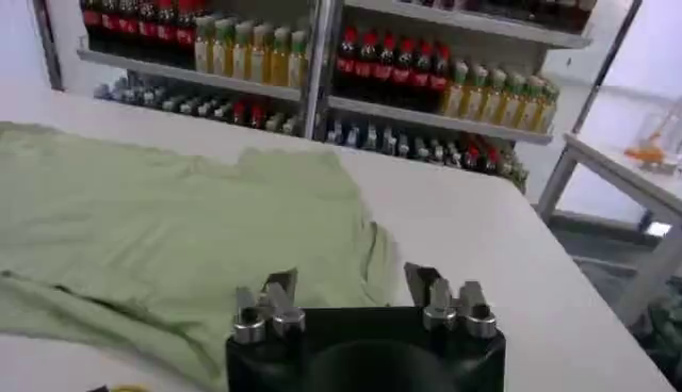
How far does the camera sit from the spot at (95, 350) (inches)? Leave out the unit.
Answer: 10.0
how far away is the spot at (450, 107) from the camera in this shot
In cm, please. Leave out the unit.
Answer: 136.6
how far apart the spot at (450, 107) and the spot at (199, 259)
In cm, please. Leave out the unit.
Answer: 122.9
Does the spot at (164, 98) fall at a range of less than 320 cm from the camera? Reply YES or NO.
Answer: YES
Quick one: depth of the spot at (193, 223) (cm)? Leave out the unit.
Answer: 40.8
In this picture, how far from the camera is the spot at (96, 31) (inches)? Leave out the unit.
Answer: 52.9
